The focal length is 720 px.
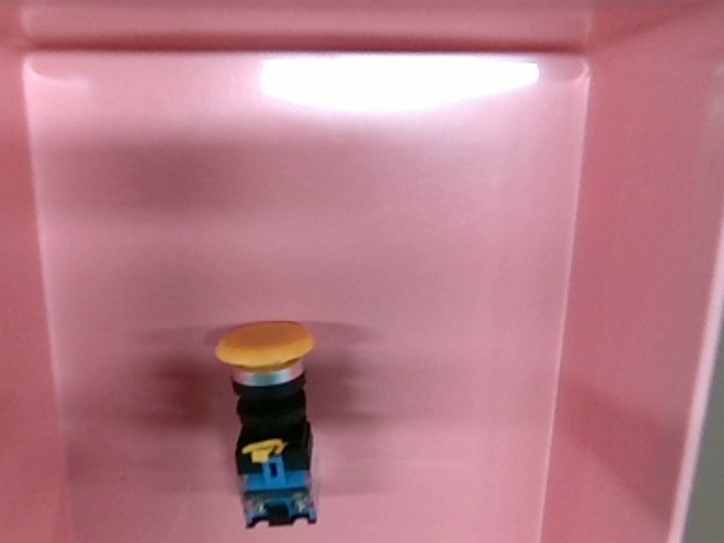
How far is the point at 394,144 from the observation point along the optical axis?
289 millimetres

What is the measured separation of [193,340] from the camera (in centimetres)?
30.5

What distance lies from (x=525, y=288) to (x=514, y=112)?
71 millimetres

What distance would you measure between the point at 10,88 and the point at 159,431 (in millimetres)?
154

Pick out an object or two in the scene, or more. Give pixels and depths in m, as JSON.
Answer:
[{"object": "button", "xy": [265, 424], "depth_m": 0.281}]

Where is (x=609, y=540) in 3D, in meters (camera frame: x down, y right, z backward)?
(0.104, 0.095, -0.276)

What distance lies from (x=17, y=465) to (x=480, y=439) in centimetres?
19.6

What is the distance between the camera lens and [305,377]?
0.957 ft

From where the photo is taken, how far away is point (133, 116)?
28.2cm

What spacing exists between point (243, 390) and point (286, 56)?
0.129 m

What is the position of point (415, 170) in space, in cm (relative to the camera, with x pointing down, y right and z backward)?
(-4.0, 2.1, -29.2)

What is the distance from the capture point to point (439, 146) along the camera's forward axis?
0.951 ft

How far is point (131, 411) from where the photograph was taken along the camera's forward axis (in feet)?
1.021

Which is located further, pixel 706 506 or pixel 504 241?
pixel 706 506

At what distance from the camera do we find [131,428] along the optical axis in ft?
1.028

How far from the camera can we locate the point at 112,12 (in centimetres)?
20.8

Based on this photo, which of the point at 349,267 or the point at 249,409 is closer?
the point at 249,409

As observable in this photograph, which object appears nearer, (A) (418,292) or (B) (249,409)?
(B) (249,409)
